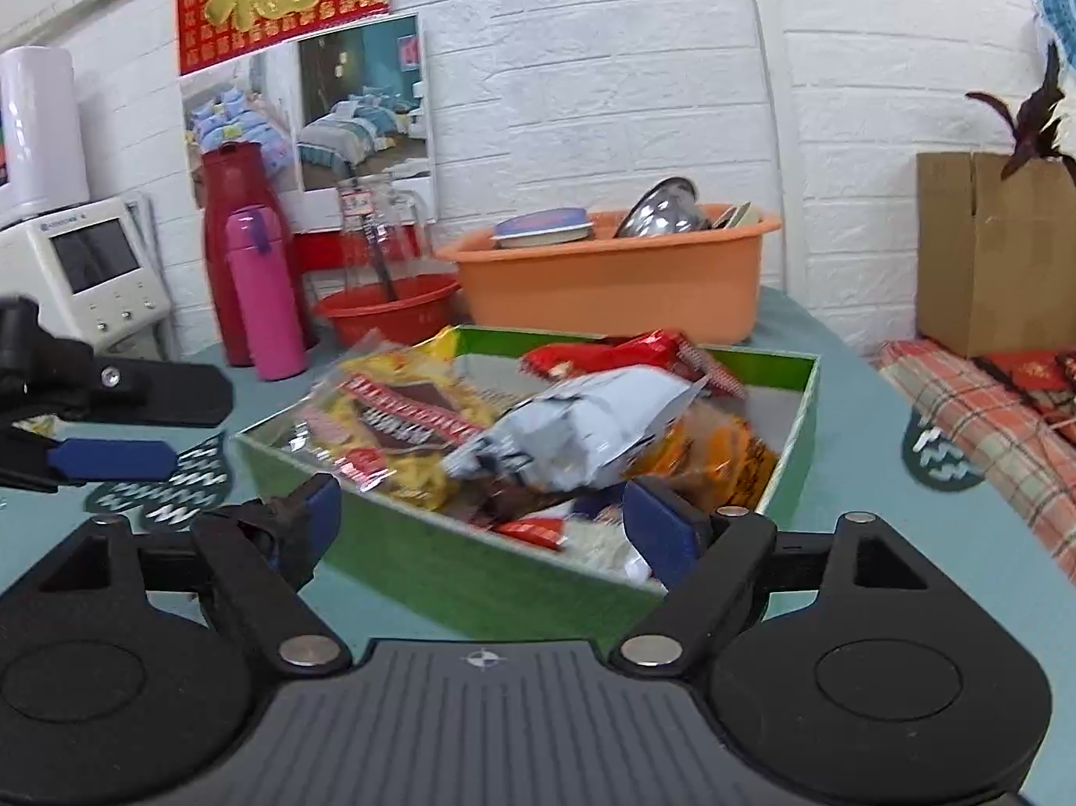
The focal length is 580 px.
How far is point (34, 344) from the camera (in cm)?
11.7
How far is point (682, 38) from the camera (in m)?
0.624
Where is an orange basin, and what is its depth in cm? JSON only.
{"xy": [607, 279], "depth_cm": 47.9}
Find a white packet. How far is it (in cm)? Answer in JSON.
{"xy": [582, 433], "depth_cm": 20.0}
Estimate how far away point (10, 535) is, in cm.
33.5
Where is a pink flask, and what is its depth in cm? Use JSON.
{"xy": [266, 292], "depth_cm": 60.5}
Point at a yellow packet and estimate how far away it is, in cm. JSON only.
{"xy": [404, 409], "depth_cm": 28.1}
